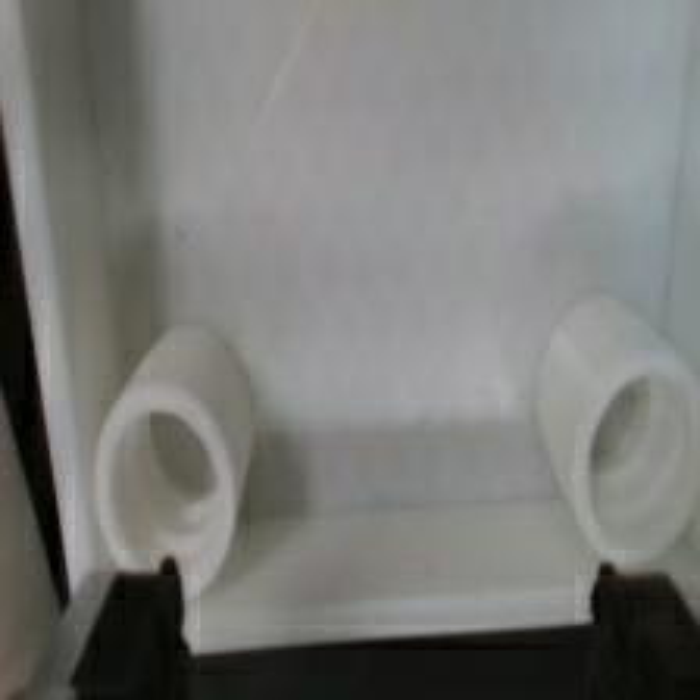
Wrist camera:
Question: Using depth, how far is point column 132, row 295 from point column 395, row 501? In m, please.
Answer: 0.08 m

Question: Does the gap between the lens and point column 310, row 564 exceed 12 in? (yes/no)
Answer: no

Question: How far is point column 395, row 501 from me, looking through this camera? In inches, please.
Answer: 6 in

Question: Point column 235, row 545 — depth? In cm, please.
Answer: 14 cm

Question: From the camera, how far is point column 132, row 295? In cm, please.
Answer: 13 cm

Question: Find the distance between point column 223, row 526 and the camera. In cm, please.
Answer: 12 cm

